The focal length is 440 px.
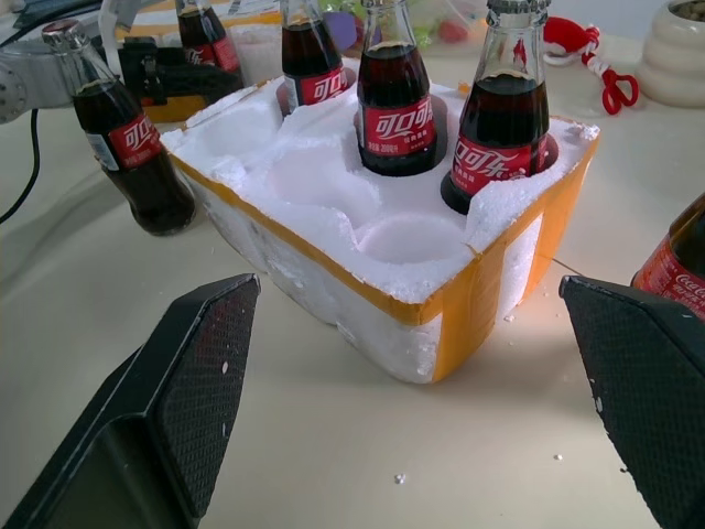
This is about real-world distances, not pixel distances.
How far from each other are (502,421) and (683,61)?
38.9 centimetres

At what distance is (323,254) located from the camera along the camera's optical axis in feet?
0.705

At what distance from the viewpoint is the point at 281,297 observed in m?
0.326

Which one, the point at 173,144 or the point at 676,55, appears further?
the point at 676,55

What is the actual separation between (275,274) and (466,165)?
15.0cm

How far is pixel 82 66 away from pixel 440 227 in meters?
0.300

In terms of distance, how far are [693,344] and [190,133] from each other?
0.333 metres

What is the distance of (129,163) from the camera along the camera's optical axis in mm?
355

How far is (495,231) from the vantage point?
205 mm

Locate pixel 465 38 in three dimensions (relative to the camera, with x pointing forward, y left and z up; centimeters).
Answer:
(57.1, -15.6, 29.8)

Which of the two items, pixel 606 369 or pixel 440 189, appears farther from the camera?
pixel 440 189

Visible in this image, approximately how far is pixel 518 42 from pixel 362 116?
0.109 meters

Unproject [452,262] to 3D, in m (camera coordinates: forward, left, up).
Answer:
(0.196, -0.047, 0.000)

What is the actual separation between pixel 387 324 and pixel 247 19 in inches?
17.18

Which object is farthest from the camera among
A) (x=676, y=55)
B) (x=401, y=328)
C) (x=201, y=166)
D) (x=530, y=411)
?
(x=676, y=55)

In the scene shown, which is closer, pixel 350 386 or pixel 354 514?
pixel 354 514

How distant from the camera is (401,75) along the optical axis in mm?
264

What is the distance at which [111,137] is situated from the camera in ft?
1.121

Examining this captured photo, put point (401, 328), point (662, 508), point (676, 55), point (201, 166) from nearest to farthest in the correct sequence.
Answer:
point (662, 508), point (401, 328), point (201, 166), point (676, 55)

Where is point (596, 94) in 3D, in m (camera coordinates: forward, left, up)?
(0.449, -0.260, 0.176)

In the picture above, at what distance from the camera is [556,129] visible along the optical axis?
0.253m

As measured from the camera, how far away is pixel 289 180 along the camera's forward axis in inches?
11.21

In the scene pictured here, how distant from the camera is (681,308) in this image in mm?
73
